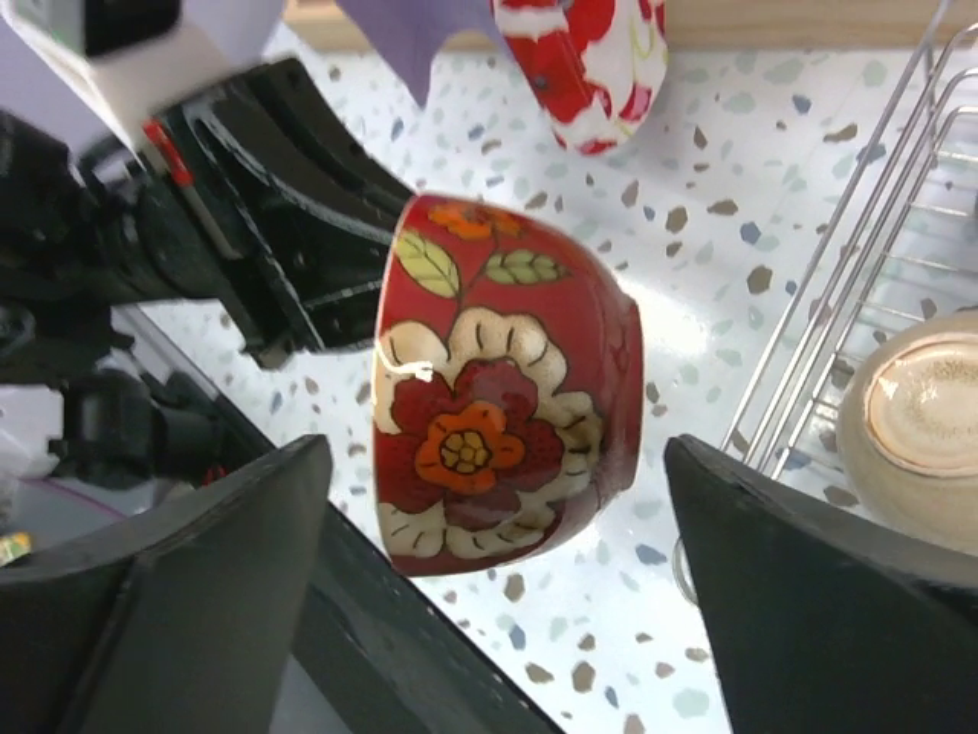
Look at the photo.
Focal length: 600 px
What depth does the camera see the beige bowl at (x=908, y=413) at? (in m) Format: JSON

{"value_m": 0.240}

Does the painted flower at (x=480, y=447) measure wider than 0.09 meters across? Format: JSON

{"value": false}

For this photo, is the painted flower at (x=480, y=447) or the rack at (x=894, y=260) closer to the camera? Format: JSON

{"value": "painted flower"}

